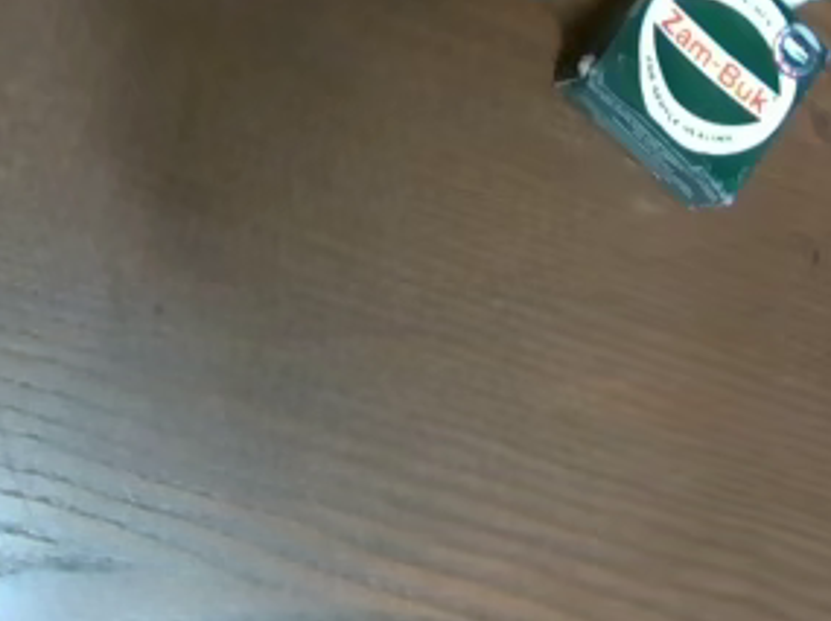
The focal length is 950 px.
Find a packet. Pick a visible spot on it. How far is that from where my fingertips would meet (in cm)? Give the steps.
Where the fingertips would meet: at (408, 585), depth ≈ 9.5 cm
Packet: at (692, 83), depth ≈ 28.4 cm
Ahead = object depth - fingertip depth = 28.4 - 9.5 = 18.9 cm
Right of the fingertips ≈ 8.3 cm
Down from the fingertips ≈ -8.4 cm
Straight-line distance = √(ahead² + right² + down²) = √(18.9² + 8.3² + (-8.4)²) = 22.3 cm
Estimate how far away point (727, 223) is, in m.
0.315
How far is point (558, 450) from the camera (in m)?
0.299
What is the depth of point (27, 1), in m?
0.256
